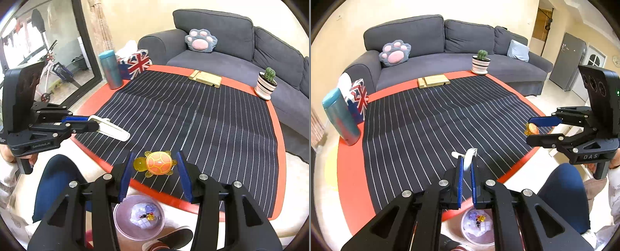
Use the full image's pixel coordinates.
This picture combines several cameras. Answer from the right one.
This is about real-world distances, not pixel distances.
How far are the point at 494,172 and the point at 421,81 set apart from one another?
418 millimetres

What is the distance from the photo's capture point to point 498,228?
0.044m

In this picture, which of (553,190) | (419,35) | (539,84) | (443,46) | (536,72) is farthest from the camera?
(539,84)

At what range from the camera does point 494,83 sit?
52.7 cm

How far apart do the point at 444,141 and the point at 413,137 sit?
0.254 ft

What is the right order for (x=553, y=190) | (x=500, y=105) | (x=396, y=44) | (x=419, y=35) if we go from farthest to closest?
(x=419, y=35) > (x=396, y=44) > (x=500, y=105) > (x=553, y=190)

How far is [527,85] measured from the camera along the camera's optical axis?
129.1 centimetres

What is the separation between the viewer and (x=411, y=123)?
0.962 feet

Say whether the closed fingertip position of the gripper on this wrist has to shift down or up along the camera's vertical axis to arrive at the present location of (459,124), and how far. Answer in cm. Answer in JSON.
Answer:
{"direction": "up", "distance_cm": 5.1}

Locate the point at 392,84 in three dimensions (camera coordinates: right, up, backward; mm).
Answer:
(-417, 260, -543)

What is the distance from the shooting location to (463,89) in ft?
1.468

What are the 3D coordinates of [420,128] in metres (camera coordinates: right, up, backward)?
(-0.119, 0.005, -0.288)

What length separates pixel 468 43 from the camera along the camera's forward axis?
40.45 inches

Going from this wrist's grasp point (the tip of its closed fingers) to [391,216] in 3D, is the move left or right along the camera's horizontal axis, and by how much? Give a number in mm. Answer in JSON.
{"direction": "left", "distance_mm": 46}

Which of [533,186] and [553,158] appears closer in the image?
[533,186]

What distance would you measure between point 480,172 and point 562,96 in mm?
3003

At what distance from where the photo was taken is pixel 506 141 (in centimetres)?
30.0

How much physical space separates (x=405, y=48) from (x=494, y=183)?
3.563 ft

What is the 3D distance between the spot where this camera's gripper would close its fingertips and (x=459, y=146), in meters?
0.141

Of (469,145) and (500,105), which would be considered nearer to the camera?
(469,145)

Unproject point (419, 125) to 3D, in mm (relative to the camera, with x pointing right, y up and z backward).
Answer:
(-122, 13, -293)

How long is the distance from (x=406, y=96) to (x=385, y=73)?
0.512m

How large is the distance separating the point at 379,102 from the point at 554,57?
3.815 metres

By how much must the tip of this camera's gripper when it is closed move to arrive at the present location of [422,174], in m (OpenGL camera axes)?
(-0.088, -0.052, -0.084)

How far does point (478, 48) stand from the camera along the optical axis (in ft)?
3.655

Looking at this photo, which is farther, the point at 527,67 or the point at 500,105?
the point at 527,67

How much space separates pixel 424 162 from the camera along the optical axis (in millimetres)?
233
